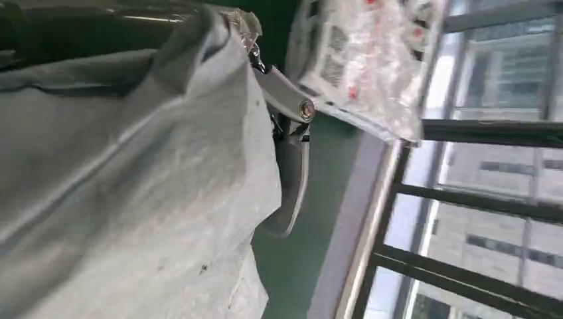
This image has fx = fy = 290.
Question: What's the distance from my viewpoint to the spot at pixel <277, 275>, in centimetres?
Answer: Roughly 46.4 cm.

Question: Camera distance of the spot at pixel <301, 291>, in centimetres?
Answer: Roughly 53.2 cm.

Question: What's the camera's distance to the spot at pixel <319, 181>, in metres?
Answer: Roughly 0.526 m.

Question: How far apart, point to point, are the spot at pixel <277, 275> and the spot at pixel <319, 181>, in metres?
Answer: Roughly 0.178 m.

